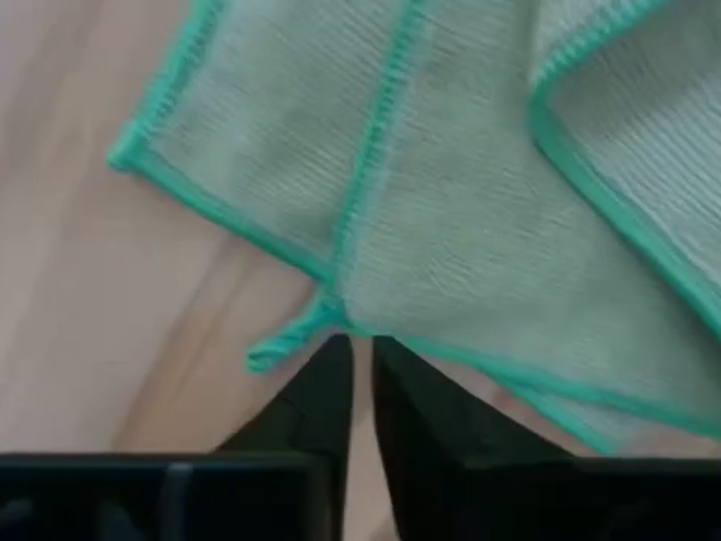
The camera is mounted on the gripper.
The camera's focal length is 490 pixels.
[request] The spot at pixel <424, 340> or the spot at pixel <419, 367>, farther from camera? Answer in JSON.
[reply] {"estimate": "spot at pixel <424, 340>"}
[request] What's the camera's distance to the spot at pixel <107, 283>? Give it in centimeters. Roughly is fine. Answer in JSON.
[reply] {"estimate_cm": 13}
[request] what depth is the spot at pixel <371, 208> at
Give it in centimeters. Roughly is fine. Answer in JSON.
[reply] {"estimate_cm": 13}
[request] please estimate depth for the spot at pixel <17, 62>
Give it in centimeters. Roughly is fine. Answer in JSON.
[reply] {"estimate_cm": 11}
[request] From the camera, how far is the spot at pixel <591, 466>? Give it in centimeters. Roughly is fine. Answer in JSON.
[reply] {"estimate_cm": 4}
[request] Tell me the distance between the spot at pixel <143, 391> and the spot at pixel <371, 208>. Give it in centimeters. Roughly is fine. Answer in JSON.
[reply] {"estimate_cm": 9}
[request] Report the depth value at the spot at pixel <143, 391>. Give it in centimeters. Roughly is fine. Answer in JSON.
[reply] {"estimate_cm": 15}
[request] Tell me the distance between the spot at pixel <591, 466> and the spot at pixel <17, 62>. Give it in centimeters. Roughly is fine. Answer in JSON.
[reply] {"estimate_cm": 14}
